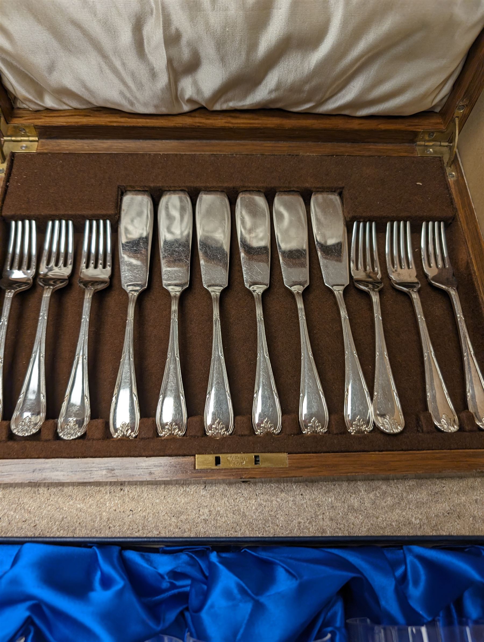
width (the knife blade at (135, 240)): 2.8 centimeters
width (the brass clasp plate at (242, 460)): 1.1 centimeters
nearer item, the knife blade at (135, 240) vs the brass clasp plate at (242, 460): The brass clasp plate
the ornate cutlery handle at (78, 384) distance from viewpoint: 37.8 centimeters
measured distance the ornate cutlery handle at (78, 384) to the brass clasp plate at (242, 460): 14.2 centimeters
